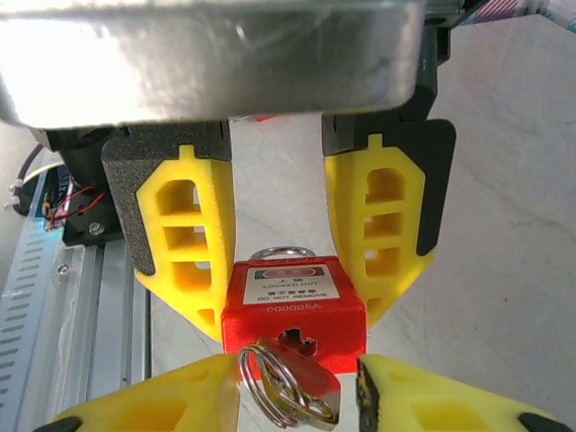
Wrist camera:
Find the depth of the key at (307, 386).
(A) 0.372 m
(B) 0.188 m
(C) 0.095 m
C
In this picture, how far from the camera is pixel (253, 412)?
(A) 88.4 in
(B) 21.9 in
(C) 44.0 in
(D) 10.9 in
D
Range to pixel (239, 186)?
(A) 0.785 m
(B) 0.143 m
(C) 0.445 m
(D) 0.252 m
C
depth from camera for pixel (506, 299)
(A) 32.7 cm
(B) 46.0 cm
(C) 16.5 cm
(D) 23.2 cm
A
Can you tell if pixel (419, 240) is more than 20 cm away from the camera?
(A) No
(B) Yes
A
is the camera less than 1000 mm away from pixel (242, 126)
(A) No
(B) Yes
B
